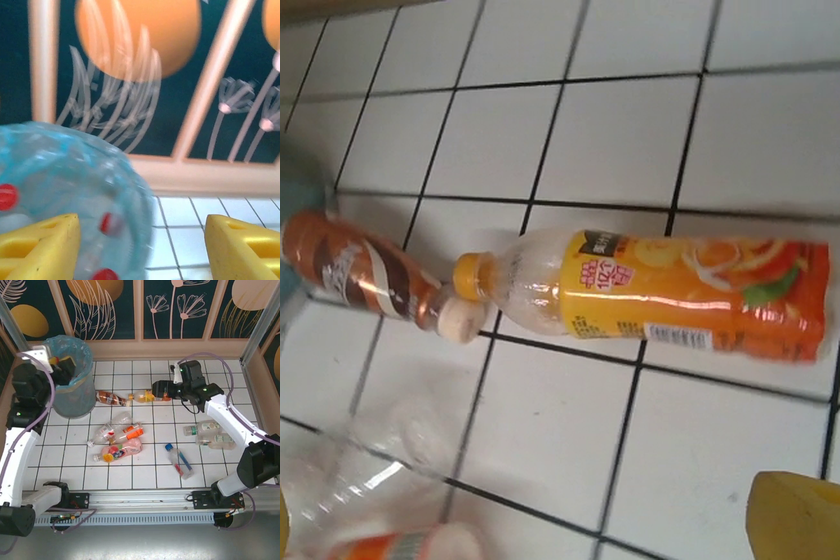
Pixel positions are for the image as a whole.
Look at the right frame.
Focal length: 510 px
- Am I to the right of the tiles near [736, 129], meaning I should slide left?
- nope
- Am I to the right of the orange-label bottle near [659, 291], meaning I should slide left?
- nope
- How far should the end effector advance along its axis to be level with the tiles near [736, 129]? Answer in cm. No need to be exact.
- 27 cm
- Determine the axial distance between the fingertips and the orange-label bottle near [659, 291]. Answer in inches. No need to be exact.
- 6 in
